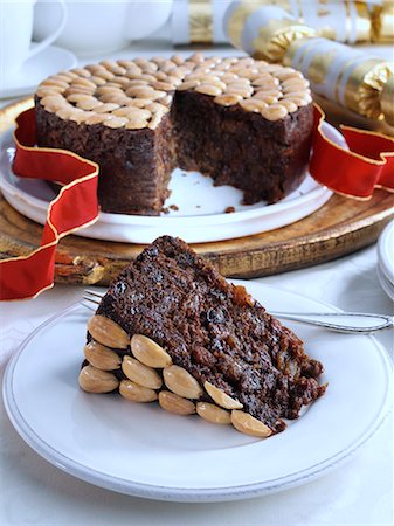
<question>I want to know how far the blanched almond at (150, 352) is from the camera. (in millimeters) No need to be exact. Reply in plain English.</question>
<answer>667 mm, roughly.</answer>
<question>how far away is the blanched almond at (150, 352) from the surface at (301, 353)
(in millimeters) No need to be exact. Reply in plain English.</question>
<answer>My estimate is 85 mm.</answer>
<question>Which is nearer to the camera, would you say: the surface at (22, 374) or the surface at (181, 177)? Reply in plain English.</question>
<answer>I'd say the surface at (22, 374).</answer>
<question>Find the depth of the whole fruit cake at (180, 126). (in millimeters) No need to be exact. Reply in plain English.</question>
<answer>Approximately 998 mm.</answer>
